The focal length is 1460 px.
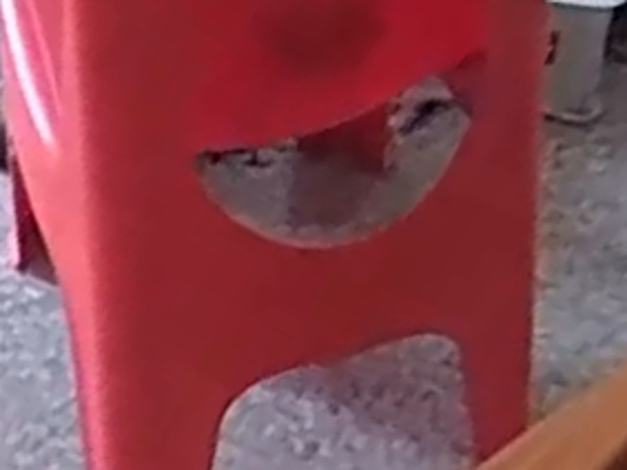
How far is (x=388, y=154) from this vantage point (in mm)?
1428

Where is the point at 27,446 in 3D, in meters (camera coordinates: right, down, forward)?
(-0.232, 0.173, 1.178)

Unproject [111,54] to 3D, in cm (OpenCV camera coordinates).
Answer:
(-11.9, -10.7, 85.1)

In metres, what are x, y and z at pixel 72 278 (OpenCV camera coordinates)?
(-0.160, 0.029, 0.957)

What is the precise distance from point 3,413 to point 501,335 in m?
0.44

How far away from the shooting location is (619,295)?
1.31 m

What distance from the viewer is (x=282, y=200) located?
4.345ft

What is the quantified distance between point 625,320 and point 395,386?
0.21 metres

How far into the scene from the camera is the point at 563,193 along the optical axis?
4.508 ft

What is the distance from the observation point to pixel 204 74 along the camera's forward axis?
0.90 meters

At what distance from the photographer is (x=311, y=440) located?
47.00 inches

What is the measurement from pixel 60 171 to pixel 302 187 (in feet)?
1.42

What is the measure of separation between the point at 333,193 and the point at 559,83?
0.25 m

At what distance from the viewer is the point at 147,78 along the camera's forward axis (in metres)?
0.88

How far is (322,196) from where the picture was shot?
4.400 ft

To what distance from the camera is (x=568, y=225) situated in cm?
135.5
